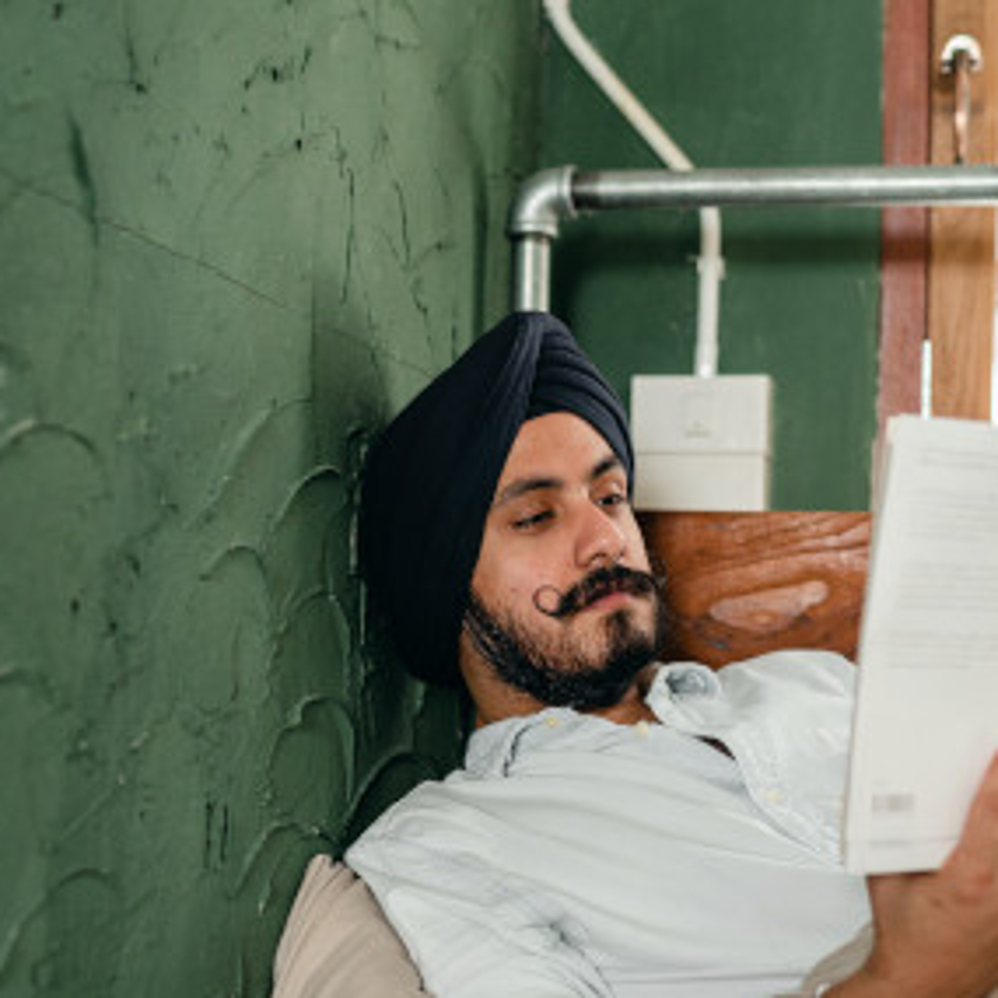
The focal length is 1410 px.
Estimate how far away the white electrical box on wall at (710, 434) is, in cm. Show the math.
Edge pixels: (632, 443), (772, 443)
True size ≈ 17.6 cm
Apparent size = 772 - 632 = 140 px
Depth = focal length · true size / apparent size = 1410 · 17.6 / 140 = 177.3 cm
